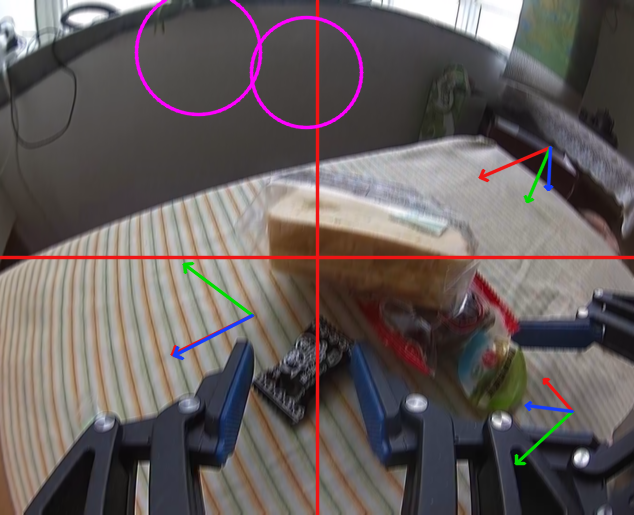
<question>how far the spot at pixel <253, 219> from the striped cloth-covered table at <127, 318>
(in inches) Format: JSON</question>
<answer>{"estimate_in": 3.7}</answer>
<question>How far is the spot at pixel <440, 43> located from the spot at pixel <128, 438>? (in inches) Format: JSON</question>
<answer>{"estimate_in": 38.3}</answer>
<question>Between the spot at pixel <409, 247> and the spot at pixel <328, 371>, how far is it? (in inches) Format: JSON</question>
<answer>{"estimate_in": 2.6}</answer>
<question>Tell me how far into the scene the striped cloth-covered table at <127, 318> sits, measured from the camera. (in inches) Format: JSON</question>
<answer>{"estimate_in": 5.6}</answer>
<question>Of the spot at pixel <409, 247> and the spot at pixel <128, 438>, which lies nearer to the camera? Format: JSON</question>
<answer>{"estimate": "spot at pixel <128, 438>"}</answer>
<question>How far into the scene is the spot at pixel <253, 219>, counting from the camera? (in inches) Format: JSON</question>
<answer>{"estimate_in": 5.5}</answer>
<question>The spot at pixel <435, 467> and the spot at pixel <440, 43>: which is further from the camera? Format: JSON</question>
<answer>{"estimate": "spot at pixel <440, 43>"}</answer>
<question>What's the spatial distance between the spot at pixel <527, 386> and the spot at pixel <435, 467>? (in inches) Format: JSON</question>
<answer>{"estimate_in": 5.2}</answer>
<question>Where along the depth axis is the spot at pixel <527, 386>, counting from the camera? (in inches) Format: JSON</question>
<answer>{"estimate_in": 5.1}</answer>
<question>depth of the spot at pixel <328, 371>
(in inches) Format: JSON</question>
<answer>{"estimate_in": 5.1}</answer>
